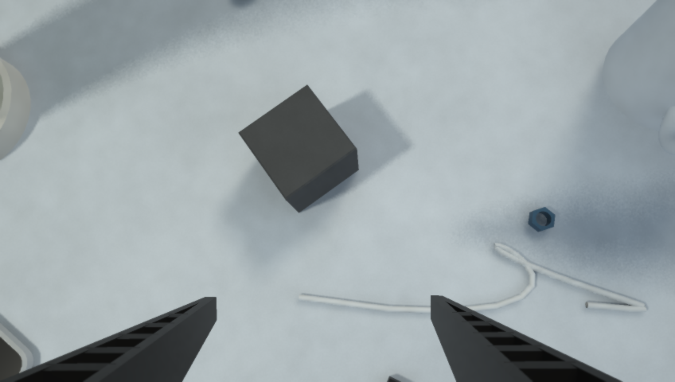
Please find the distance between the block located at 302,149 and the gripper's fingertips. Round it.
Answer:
12 centimeters.
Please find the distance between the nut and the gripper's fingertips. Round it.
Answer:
19 centimeters.
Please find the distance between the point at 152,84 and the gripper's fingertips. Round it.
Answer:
24 centimeters.
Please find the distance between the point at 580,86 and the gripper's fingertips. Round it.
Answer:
24 centimeters.
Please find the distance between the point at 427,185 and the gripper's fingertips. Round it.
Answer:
16 centimeters.
